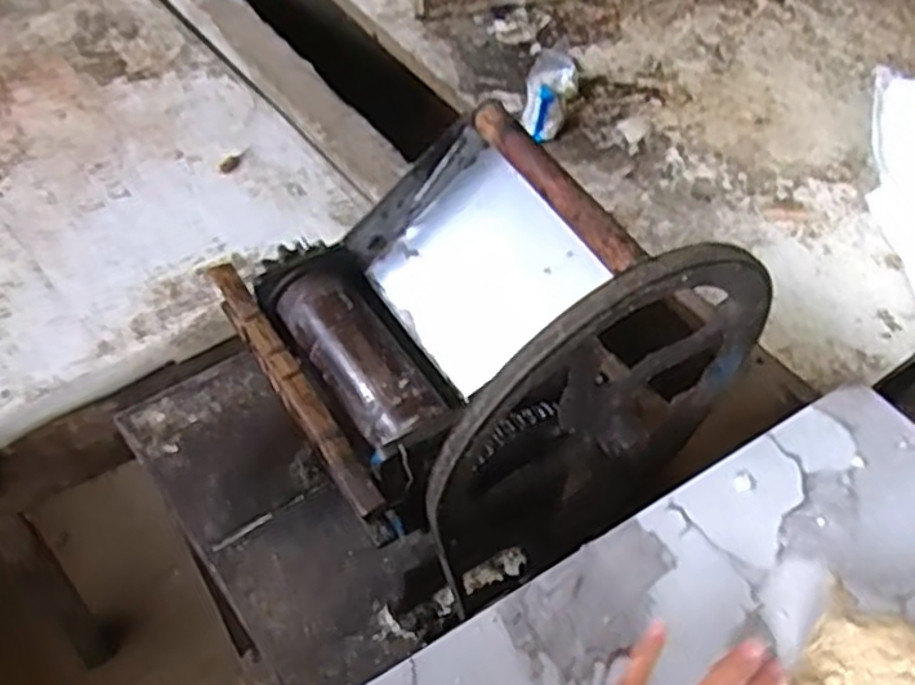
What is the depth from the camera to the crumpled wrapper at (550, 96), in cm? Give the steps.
Edges: (566, 53), (532, 138)
Real size across the view ~ 11.4 cm
Size in the image = sqrt((566 - 532)**2 + (138 - 53)**2) = 92 px
Focal length ~ 840 px
Depth = focal length * real size / size in the image = 840 * 11.4 / 92 = 104.1 cm
